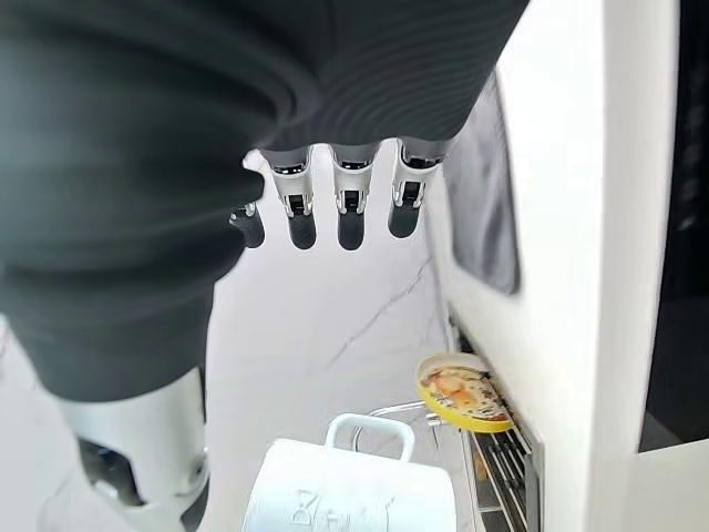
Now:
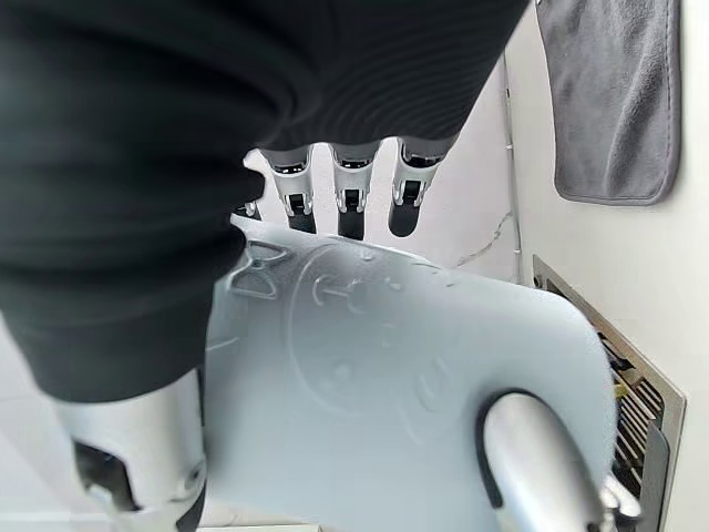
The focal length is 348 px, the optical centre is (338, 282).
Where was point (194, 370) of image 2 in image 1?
on the gripper
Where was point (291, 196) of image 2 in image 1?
on the gripper
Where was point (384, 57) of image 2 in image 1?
on the gripper
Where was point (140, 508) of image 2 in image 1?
on the gripper
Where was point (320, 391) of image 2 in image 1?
out of view
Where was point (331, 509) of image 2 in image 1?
out of view
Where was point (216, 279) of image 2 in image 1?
on the gripper
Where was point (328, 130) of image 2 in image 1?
on the gripper
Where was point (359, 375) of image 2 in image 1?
out of view
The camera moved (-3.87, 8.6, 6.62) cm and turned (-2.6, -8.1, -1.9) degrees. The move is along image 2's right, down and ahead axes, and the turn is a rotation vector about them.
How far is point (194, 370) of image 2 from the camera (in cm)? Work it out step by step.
Same point in image 1: it moves with the camera, so can't triangulate
Depth ≈ 7.0 cm
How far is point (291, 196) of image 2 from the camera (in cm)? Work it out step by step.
Same point in image 1: it moves with the camera, so can't triangulate
Depth ≈ 16.1 cm
